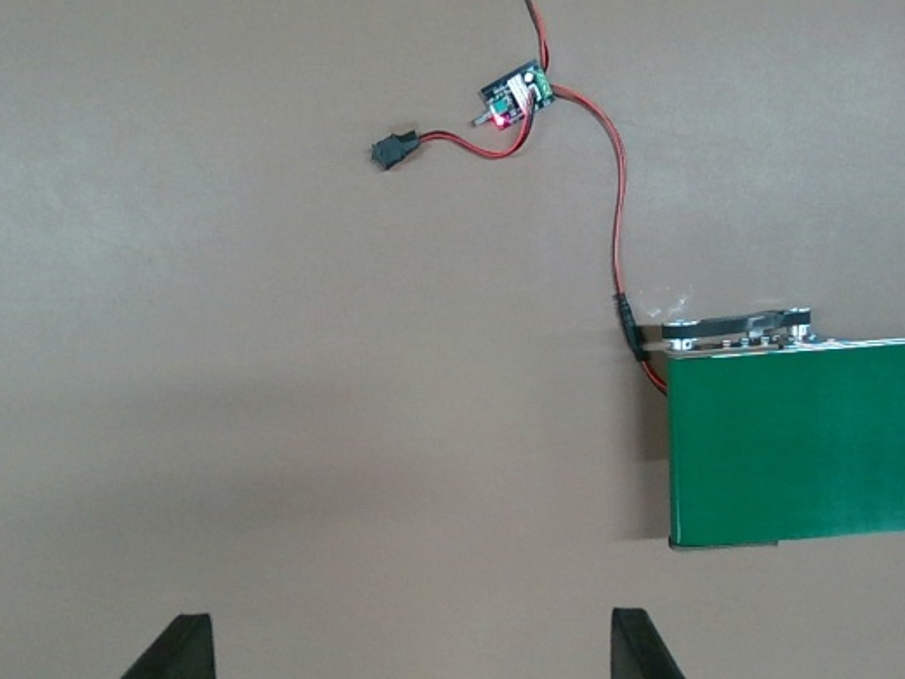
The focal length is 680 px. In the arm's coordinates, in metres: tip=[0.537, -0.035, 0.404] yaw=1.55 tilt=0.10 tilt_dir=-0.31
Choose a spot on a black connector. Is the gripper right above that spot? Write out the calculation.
Black connector: pixel (389, 151)
Spot straight below the gripper: (459, 357)
Gap right in the image ≈ -0.051 m
Gap up in the image ≈ 0.166 m
Image right, in the arm's axes = (cos(yaw), sin(yaw)) = (cos(1.55), sin(1.55)) = (0.021, 1.000)
Image up, in the arm's axes = (-sin(yaw), cos(yaw)) = (-1.000, 0.021)
Move = gap right × image right + gap up × image up = -0.051 × (0.021, 1.000) + 0.166 × (-1.000, 0.021) = (-0.167, -0.048) m
New position = tip + move = (0.537, -0.035) + (-0.167, -0.048) = (0.370, -0.083) m
Length of the move = √((-0.167)² + (-0.048)²) = 0.174 m
Lined up (within 0.02 m)? 0.174 ≥ 0.02, so no
